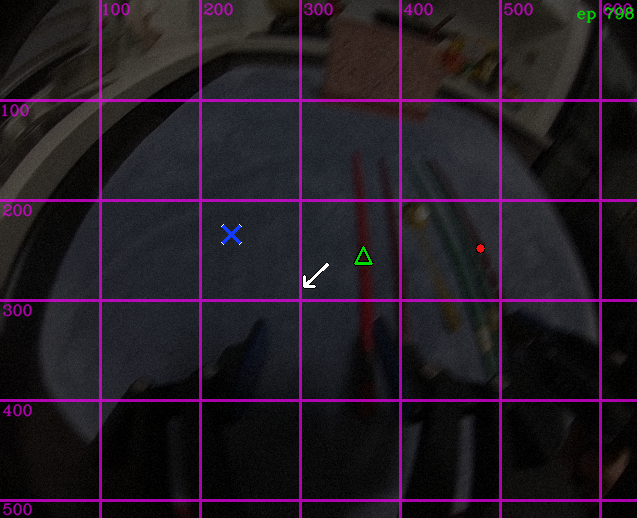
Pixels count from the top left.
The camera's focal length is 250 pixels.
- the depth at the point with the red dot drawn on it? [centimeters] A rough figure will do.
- Around 20 centimeters
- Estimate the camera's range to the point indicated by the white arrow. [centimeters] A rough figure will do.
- Around 16 centimeters
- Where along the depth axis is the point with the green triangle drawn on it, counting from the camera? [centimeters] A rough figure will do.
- Around 18 centimeters
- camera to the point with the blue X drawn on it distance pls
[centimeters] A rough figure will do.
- Around 17 centimeters
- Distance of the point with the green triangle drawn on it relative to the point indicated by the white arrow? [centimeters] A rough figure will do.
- Around 5 centimeters
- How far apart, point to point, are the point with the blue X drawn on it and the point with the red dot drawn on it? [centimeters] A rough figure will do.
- Around 22 centimeters
